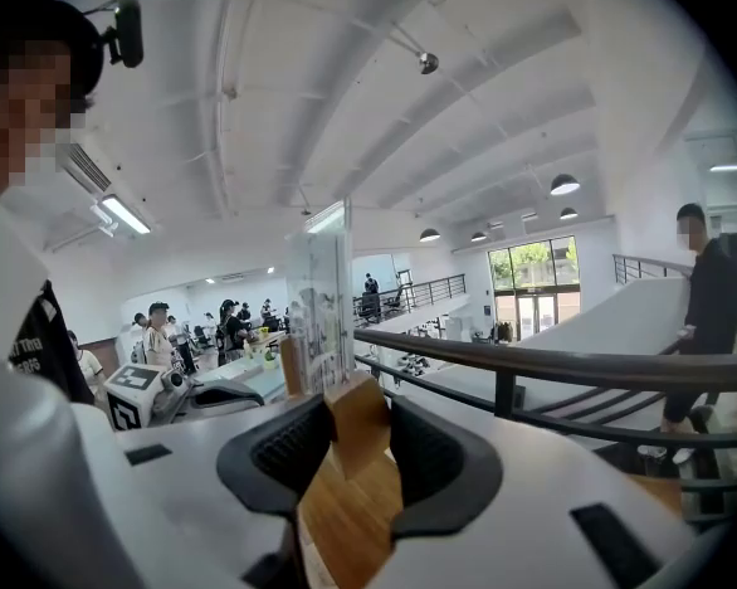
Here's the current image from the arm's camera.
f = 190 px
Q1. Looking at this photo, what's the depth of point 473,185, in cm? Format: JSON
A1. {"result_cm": 444.0}

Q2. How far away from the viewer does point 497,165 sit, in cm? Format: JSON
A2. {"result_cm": 358.9}

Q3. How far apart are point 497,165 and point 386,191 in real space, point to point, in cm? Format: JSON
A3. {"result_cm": 289.9}

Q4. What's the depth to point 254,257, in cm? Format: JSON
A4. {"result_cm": 377.8}

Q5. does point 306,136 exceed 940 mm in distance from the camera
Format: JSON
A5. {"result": true}

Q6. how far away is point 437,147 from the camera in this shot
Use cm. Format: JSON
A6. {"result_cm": 323.6}

